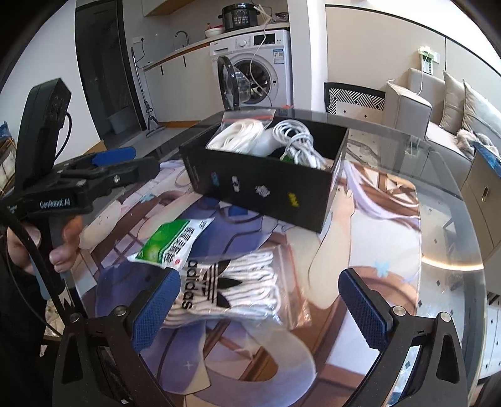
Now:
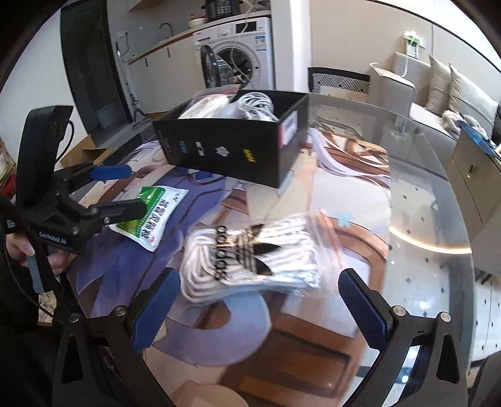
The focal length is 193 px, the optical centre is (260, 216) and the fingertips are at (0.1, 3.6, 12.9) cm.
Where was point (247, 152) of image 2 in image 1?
[292, 197]
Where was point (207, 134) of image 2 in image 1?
[245, 168]
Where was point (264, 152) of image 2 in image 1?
[309, 196]
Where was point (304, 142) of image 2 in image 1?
[339, 177]
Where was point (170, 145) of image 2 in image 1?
[198, 173]
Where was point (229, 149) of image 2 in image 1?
[270, 189]
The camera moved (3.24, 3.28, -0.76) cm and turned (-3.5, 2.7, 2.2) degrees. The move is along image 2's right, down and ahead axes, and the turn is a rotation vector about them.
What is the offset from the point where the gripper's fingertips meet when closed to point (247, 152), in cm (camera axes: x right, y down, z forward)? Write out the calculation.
Same point in image 1: (292, 197)
Lens distortion: small
Corrected for the turn = (292, 197) rotated by (3.5, -2.7, -2.2) degrees = (282, 184)
Shift in x = 282 − 247 = 35 px
Pixels from centre = 282 − 260 = 22 px
Depth = (focal length × move right − pixels from centre × move ahead) ÷ shift = (193 × 3.24 − 22 × (-0.76)) ÷ 35 = (625.32 − (-16.72)) ÷ 35 = 642.04 ÷ 35 = 18.3 cm
Right of the camera ≈ -1.3 cm
Down from the camera ≈ -6.3 cm
From the fingertips = (right, down, depth) − fingertips = (-1.3, -6.3, 18.3) − (0.1, 3.6, 12.9) = (-1.4, -9.9, 5.4) cm
Between the fingers? no
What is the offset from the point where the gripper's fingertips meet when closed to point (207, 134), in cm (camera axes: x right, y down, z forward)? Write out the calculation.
Same point in image 1: (245, 168)
Lens distortion: too large to triangulate
Depth by eye ≈ 18.3 cm
Right of the camera ≈ -5.5 cm
Down from the camera ≈ -8.7 cm
From the fingertips = (right, down, depth) − fingertips = (-5.5, -8.7, 18.3) − (0.1, 3.6, 12.9) = (-5.6, -12.3, 5.4) cm
Between the fingers? no
